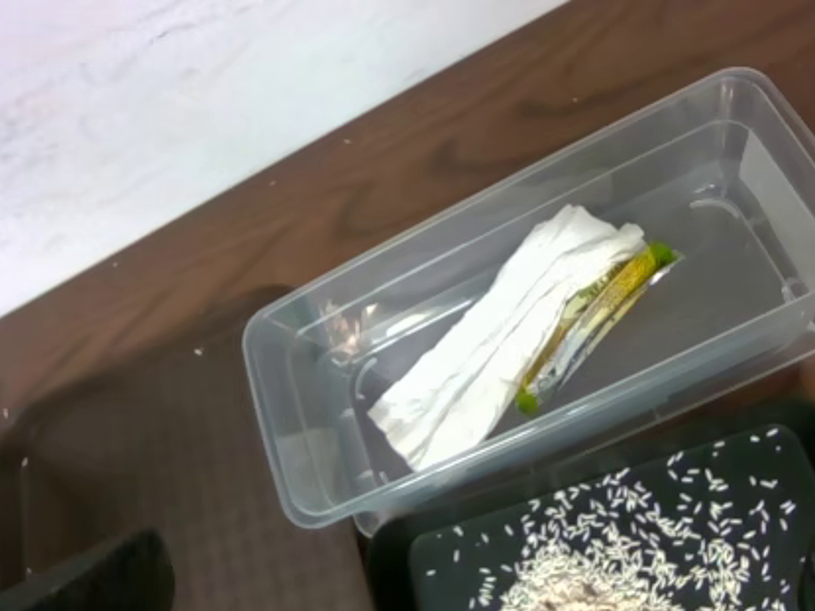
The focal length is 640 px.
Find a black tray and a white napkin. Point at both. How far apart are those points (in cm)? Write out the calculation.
Black tray: at (419, 598), depth ≈ 40.0 cm
White napkin: at (436, 411), depth ≈ 40.9 cm
Gap across the image ≈ 11.7 cm
Depth gap = 40.9 − 40.0 = 0.9 cm
Distance = √(gap across the image² + depth gap²) = √(11.7² + 0.9²) = 11.7 cm
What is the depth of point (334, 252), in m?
0.493
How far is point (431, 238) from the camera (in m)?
0.374
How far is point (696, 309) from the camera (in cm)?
39.4
